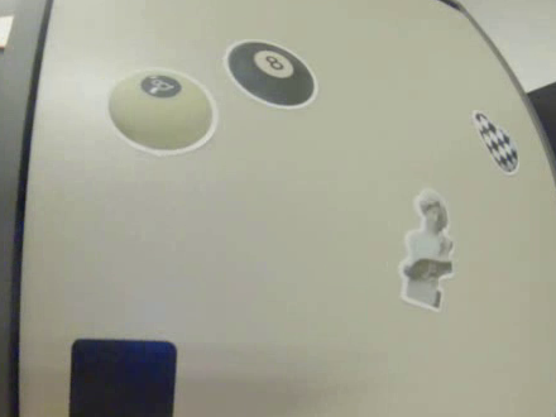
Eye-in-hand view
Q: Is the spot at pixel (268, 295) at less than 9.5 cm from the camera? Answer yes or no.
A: no
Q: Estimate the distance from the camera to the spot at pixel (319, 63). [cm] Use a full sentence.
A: Along the camera's viewing axis, the spot at pixel (319, 63) is 23.1 cm out.
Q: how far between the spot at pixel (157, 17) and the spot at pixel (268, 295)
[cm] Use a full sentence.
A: The direct distance between the spot at pixel (157, 17) and the spot at pixel (268, 295) works out to 17.4 cm.
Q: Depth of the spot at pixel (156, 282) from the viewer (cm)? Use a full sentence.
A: The spot at pixel (156, 282) is at a depth of 14.9 cm.
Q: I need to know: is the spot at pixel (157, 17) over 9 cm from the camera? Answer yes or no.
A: yes
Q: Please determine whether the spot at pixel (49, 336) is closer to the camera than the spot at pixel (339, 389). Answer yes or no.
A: yes
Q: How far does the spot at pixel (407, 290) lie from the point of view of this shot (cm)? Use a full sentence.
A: The camera sees the spot at pixel (407, 290) at a depth of 20.6 cm.
